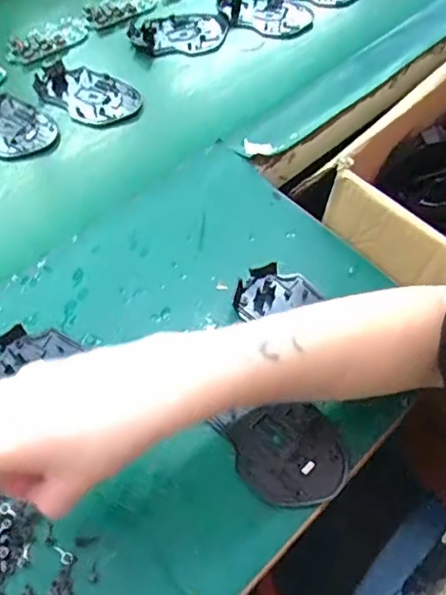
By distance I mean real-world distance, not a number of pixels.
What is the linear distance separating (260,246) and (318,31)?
0.35 metres

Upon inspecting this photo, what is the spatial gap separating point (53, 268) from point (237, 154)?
211mm

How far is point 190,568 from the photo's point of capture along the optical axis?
334 millimetres

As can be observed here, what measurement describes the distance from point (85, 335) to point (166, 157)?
0.685 ft

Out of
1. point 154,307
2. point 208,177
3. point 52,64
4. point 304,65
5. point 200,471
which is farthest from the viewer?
point 304,65

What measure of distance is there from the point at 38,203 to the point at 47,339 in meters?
0.15

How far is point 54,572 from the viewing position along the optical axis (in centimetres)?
32.7

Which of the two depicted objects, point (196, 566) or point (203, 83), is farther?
point (203, 83)

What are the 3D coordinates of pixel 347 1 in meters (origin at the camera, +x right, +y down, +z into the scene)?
(0.154, -0.364, 0.661)

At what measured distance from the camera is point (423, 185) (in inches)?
22.66

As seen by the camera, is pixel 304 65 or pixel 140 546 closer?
pixel 140 546

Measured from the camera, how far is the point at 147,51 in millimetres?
610

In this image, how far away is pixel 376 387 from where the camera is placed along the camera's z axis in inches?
13.54

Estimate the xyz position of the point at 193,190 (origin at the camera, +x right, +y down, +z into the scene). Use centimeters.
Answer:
(-2.7, -10.0, 49.2)

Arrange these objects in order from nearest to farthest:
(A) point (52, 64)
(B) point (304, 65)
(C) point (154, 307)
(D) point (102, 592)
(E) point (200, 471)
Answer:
(D) point (102, 592) → (E) point (200, 471) → (C) point (154, 307) → (A) point (52, 64) → (B) point (304, 65)

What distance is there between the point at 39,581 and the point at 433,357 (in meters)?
0.29

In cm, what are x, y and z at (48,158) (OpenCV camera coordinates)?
(-17.2, -13.7, 51.8)

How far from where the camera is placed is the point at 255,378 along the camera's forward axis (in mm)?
283

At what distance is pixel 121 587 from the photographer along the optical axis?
326 millimetres

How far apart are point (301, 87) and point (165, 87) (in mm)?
175

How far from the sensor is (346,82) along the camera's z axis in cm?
68.1

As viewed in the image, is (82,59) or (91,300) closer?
(91,300)

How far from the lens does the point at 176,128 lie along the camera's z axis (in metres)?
0.56
